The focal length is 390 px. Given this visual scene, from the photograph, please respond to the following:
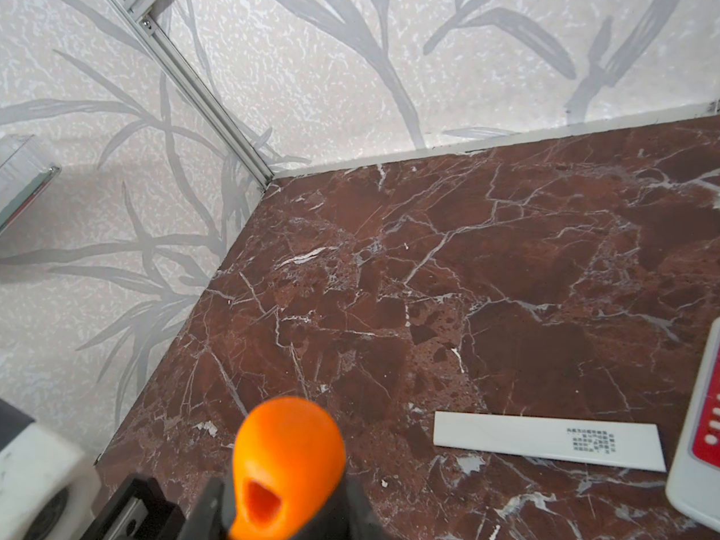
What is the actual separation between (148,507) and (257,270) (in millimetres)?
523

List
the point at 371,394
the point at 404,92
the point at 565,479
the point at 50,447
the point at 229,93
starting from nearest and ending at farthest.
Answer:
the point at 50,447 → the point at 565,479 → the point at 371,394 → the point at 404,92 → the point at 229,93

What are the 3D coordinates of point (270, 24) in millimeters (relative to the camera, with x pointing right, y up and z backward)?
(-141, 354, -582)

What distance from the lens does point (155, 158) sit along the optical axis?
0.698 metres

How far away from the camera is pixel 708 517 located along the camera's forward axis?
0.904 feet

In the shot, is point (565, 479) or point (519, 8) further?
point (519, 8)

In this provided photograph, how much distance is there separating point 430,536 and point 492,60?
1.616 feet

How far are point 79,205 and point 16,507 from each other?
2.232ft

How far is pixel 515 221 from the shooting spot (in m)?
0.477

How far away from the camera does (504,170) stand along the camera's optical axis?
1.741ft

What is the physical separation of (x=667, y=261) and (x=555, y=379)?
13.1 cm

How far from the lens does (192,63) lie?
70.6cm

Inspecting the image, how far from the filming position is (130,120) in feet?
2.151

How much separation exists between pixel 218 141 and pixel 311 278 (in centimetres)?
42.6

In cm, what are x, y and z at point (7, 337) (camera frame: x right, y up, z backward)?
(-57.8, -10.4, -52.6)

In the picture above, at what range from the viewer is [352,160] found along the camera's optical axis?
738 millimetres

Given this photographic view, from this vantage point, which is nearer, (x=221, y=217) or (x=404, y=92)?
(x=404, y=92)

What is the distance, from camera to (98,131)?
612 millimetres

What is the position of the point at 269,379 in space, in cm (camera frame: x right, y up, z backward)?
(-12.6, -13.9, -50.9)

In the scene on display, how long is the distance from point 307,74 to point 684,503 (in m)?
0.627

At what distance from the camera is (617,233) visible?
41.9cm

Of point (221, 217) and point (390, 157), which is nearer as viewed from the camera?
point (390, 157)

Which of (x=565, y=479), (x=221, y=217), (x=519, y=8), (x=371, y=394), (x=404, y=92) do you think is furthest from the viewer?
(x=221, y=217)
